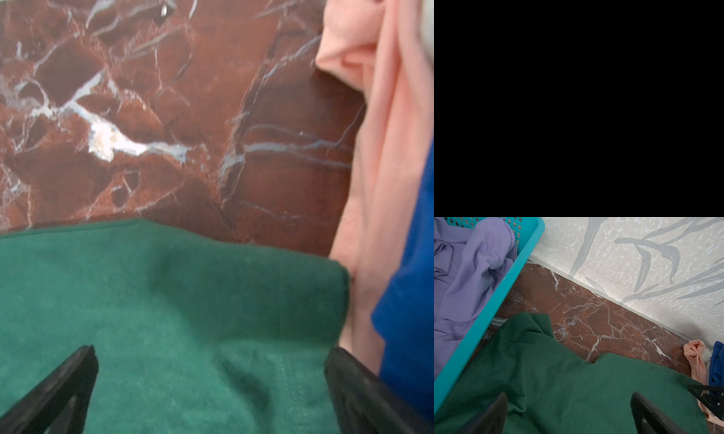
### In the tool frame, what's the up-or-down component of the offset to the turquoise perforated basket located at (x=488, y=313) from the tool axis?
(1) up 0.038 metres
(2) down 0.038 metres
1

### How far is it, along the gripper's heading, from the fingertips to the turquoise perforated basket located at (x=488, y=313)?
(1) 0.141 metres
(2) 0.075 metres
2

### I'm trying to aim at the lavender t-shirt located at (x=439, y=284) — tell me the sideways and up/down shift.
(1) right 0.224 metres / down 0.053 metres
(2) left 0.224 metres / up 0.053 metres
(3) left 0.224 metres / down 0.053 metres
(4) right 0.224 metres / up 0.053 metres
2

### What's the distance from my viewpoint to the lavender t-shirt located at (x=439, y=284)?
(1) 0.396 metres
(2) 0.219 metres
2

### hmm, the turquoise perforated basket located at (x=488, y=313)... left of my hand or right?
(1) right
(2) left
2

